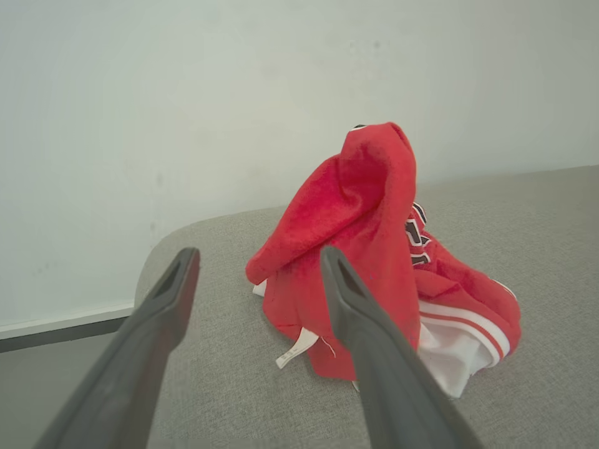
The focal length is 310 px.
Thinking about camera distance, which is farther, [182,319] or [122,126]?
[122,126]

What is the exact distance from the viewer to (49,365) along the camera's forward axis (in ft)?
1.697

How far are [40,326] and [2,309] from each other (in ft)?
0.252

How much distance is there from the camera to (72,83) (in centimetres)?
39.7

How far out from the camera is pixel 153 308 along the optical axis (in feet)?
0.251

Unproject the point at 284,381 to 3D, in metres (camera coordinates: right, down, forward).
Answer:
(-0.010, 0.109, 0.200)

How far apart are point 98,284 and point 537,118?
3.231 feet

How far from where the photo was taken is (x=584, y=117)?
0.727 meters

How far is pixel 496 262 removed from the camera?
318 millimetres

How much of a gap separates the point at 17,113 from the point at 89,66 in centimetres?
12.7

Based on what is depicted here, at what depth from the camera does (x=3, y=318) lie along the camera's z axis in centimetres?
52.2

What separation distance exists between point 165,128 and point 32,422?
553 millimetres

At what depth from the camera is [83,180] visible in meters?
0.461

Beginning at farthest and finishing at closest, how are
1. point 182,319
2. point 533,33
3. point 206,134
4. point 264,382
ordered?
point 533,33
point 206,134
point 264,382
point 182,319

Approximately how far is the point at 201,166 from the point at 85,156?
0.590 ft

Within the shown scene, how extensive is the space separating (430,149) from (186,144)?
0.476 metres

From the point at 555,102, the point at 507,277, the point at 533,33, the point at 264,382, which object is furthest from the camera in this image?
the point at 555,102

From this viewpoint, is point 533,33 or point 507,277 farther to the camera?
point 533,33

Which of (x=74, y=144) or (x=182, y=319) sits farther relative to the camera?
(x=74, y=144)

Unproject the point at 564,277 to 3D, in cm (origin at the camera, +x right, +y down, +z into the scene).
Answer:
(25.9, 5.2, 30.5)

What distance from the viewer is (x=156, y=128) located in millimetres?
461

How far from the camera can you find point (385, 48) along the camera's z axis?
517 mm

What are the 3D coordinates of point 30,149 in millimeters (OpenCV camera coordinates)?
(-407, -116, 415)
